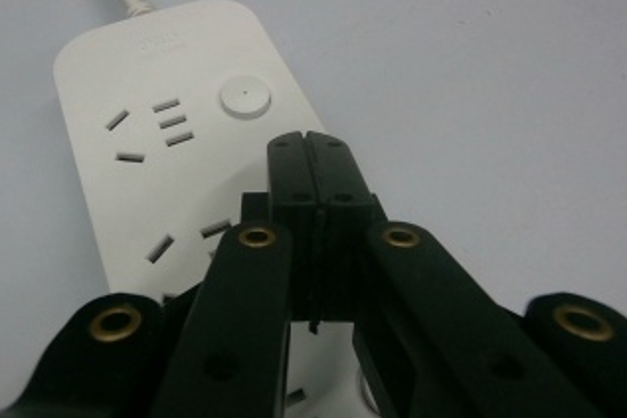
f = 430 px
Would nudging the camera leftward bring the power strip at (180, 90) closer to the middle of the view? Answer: yes
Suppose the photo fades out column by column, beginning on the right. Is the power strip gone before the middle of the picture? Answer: no
